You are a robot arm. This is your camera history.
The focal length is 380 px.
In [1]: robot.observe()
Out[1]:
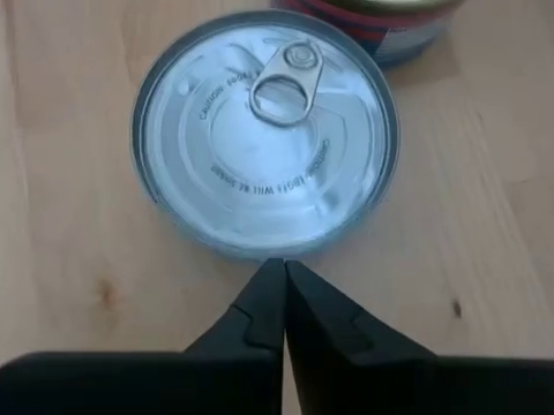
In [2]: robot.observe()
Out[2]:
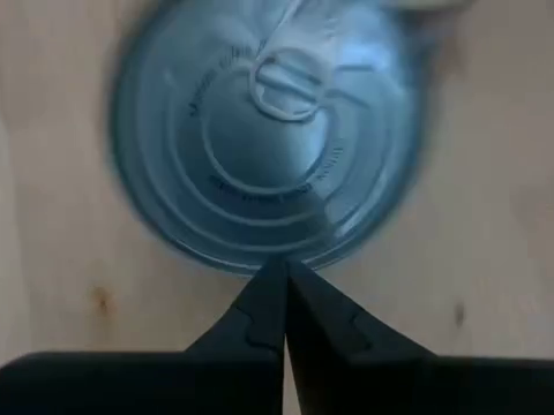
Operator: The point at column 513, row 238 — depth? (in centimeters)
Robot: Approximately 14.6 centimeters.
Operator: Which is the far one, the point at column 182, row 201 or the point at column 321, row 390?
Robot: The point at column 182, row 201, by depth.
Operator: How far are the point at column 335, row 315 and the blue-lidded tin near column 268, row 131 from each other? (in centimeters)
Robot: Roughly 7.5 centimeters in a straight line.
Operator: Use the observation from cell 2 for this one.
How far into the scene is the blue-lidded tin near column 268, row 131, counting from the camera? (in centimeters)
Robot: Close to 12.9 centimeters.
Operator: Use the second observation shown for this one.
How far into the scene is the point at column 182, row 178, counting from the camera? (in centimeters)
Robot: Roughly 12.6 centimeters.
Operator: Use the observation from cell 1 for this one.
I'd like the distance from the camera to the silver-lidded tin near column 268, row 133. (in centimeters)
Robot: It's roughly 12.3 centimeters from the lens.
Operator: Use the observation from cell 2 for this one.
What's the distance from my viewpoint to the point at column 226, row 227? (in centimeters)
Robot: Its depth is about 12.8 centimeters.
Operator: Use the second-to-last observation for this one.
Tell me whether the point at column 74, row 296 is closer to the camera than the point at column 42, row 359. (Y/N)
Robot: N.
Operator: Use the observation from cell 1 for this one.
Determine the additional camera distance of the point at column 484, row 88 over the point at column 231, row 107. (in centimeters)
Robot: Just about 4.3 centimeters.
